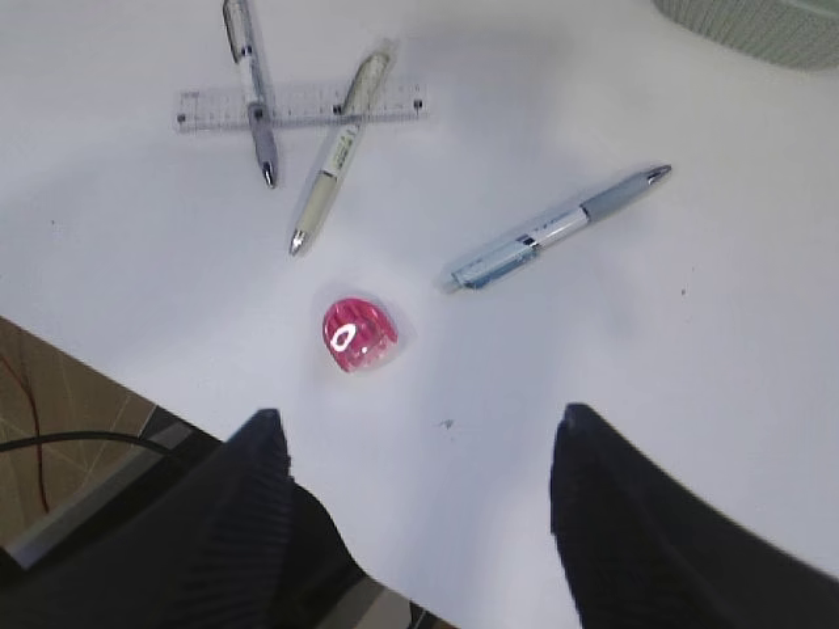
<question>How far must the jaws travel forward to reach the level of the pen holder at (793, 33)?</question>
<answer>24.6 cm</answer>
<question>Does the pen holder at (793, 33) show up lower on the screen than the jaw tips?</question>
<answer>no</answer>
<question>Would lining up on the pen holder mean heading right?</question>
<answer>yes</answer>
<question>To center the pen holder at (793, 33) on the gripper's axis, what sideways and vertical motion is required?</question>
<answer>right 19.6 cm, then up 5.5 cm</answer>
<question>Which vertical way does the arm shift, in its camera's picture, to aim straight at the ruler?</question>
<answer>up</answer>
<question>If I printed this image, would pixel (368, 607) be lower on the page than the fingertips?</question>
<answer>yes</answer>
